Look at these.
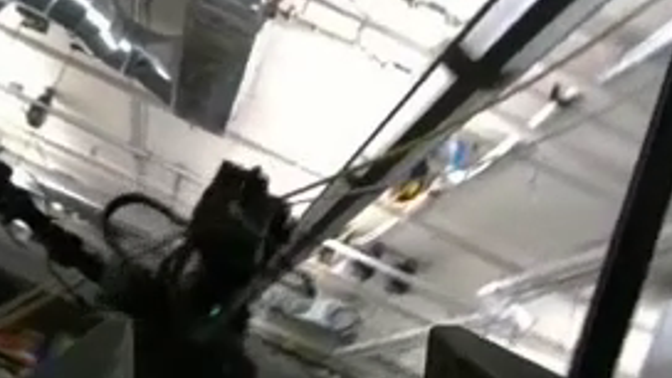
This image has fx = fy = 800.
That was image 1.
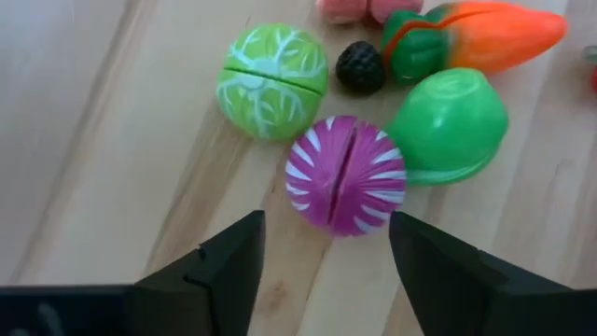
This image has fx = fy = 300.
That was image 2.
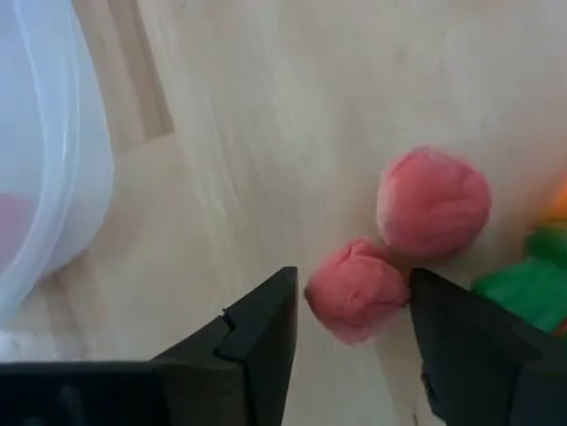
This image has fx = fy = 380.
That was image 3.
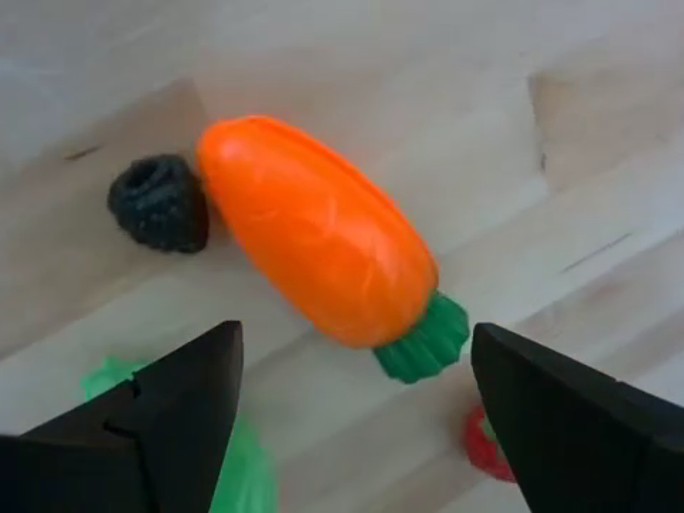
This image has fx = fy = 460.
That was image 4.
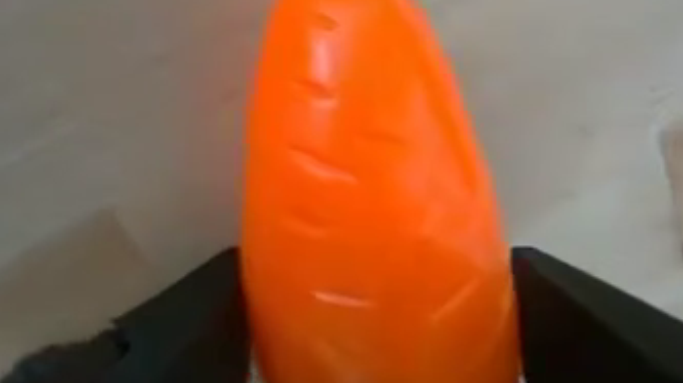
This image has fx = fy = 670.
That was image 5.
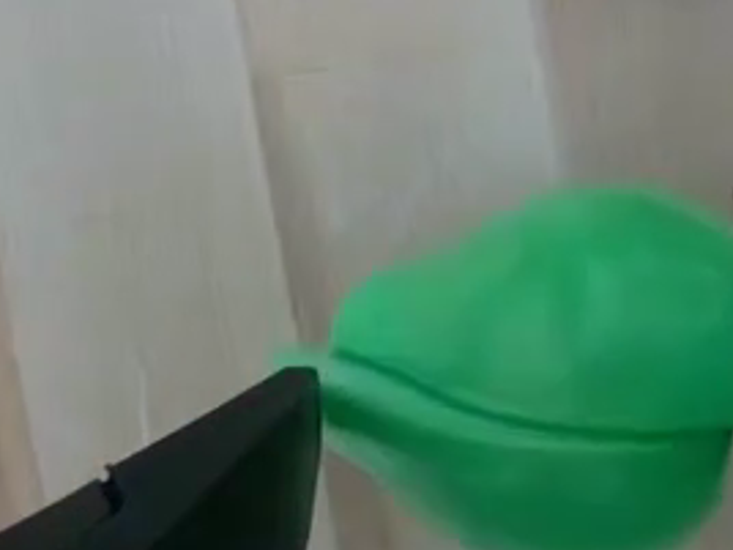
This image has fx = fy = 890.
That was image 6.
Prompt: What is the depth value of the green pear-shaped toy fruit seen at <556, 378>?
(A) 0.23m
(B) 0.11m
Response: (B) 0.11m

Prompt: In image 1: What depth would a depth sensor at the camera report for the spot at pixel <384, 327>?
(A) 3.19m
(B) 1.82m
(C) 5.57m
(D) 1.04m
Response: (C) 5.57m

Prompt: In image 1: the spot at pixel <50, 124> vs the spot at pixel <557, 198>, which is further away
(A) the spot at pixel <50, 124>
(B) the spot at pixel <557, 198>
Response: (A) the spot at pixel <50, 124>

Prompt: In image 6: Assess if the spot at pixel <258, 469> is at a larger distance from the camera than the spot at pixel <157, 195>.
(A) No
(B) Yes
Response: (A) No

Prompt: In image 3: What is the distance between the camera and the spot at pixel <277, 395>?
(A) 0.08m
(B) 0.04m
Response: (A) 0.08m

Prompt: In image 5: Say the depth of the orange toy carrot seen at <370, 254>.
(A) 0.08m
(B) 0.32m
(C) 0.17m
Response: (A) 0.08m

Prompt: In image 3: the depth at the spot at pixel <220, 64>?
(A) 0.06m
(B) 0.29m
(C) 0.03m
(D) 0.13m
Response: (D) 0.13m

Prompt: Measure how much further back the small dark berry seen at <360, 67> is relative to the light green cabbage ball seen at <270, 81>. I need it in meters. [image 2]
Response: 0.03m.

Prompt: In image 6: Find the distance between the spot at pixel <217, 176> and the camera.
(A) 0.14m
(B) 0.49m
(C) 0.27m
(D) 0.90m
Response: (A) 0.14m

